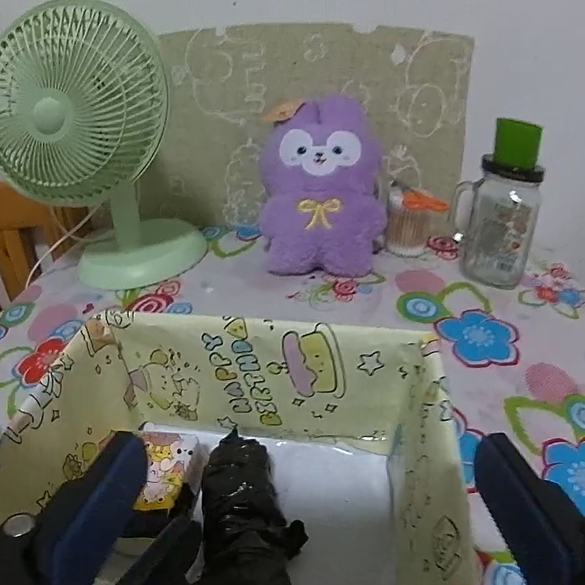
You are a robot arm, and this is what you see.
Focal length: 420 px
<question>Before I do anything, I need to know how wide the purple plush near <321, 193> is.
[A] 13.4 cm
[B] 26.4 cm</question>
<answer>A</answer>
<question>Of the two, the purple plush near <321, 193> and the yellow-green paper box near <245, 350>, which is closest to the camera?
[A] the yellow-green paper box
[B] the purple plush</question>
<answer>A</answer>
<question>quick check: the swab holder near <409, 228> or the cartoon-print soft pack near <165, 463> closer to cam?
[A] the cartoon-print soft pack
[B] the swab holder</question>
<answer>A</answer>
